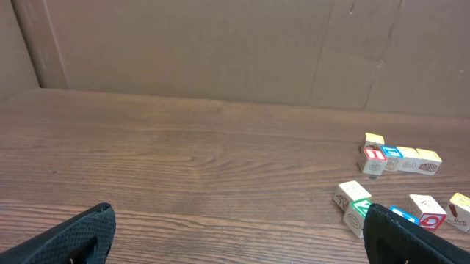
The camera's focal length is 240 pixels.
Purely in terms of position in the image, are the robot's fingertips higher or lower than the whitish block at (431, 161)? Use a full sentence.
The robot's fingertips are lower in the image.

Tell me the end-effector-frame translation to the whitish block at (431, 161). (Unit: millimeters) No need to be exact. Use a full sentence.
Using the gripper's own axes, the move from the fingertips to the whitish block at (431, 161) is 319 millimetres right, 140 millimetres down and 255 millimetres forward.

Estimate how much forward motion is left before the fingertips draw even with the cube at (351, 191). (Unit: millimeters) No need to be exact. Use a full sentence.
In the pointing direction, the distance still to close between the jaws and the cube at (351, 191) is 174 millimetres.

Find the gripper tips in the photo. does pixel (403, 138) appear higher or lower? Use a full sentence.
Pixel (403, 138) is higher in the photo.

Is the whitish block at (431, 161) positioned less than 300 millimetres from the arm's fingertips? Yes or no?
No.

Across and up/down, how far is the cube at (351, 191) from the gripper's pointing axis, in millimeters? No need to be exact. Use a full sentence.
To line the gripper up with the cube at (351, 191) in its own frame, it should move 151 millimetres right and 134 millimetres down.

